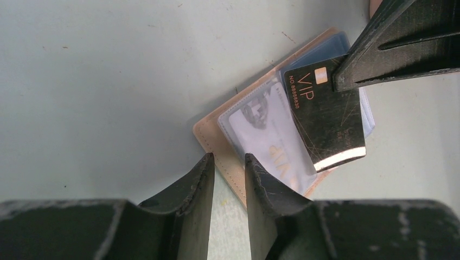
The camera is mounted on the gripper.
Input: Give the horizontal offset in the image from the fingertips to the card at x=326, y=109. (Unit: inches) Tell me briefly.
Output: Close to 2.9 inches to the right.
Input: would 0.7 inches of forward travel leave the gripper short of the card at x=326, y=109
True or false?
Output: True
